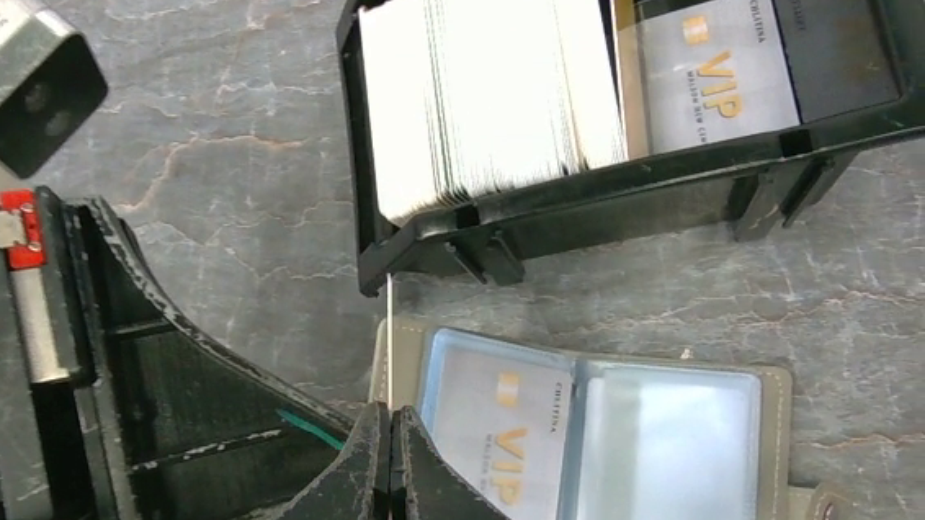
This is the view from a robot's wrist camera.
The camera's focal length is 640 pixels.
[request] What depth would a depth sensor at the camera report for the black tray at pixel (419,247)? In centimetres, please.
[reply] Around 20.5cm.
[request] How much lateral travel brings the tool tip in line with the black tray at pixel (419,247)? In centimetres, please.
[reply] Right 0.9cm.
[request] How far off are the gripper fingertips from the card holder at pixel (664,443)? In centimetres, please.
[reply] Around 13.6cm.
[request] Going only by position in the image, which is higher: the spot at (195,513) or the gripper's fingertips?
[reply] The gripper's fingertips.
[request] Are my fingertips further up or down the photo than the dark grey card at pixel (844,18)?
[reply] Down.
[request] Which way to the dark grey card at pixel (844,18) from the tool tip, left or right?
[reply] Right.
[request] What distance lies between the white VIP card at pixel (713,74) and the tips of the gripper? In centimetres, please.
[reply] Around 19.9cm.
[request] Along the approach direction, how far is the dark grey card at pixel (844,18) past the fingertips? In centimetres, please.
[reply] Around 15.6cm.
